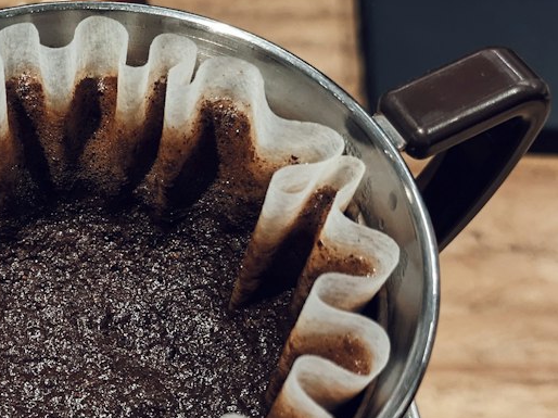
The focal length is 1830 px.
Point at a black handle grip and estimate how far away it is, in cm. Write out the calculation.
Position in the image: (467, 130)
Edges: (435, 241), (507, 48)
Apparent size = sqrt((507 - 435)^2 + (241 - 48)^2) = 206 px
Actual size: about 3.5 cm
Distance from the camera = focal length * actual size / apparent size = 1830 * 3.5 / 206 = 31.1 cm
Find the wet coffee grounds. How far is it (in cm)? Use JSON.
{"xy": [86, 344], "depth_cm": 32.1}
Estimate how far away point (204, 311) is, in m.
0.33
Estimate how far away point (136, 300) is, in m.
0.33
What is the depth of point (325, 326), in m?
0.30
